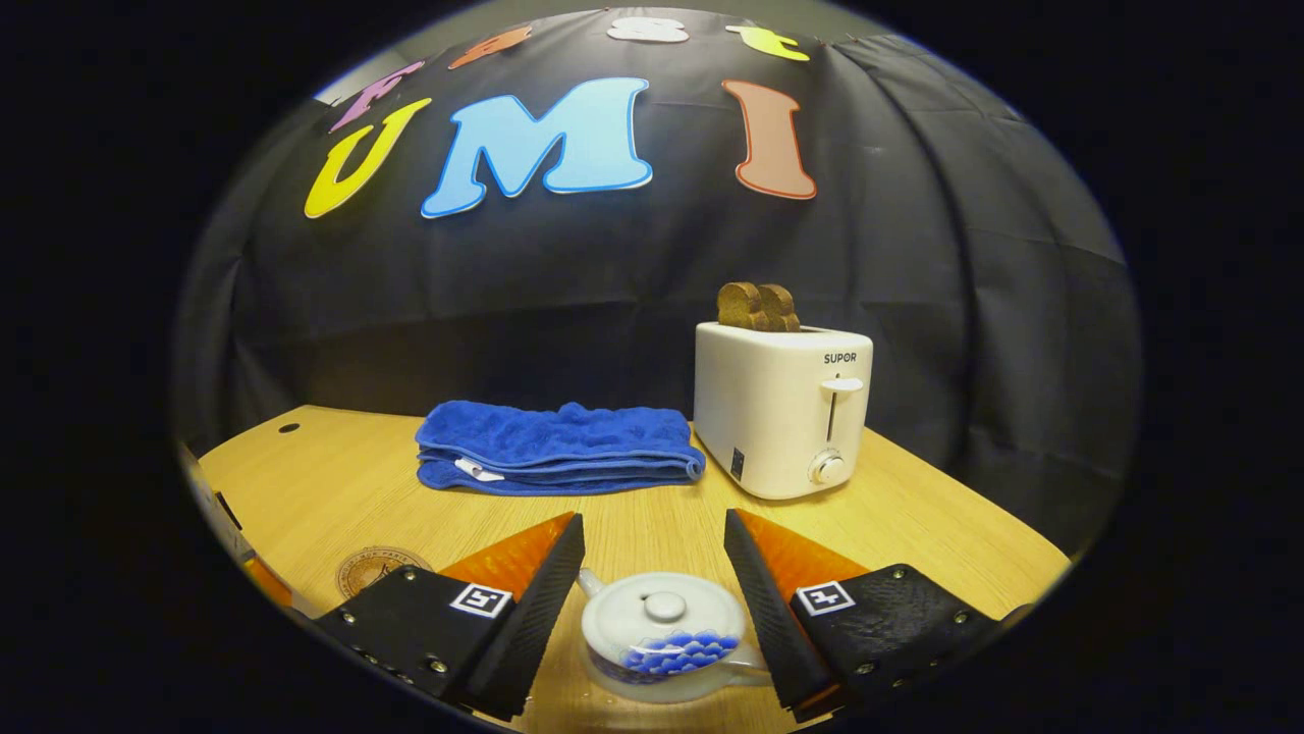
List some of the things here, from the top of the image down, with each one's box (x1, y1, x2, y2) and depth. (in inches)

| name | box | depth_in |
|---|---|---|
| white toaster | [693, 322, 873, 500] | 9.6 |
| blue towel | [416, 401, 705, 495] | 12.7 |

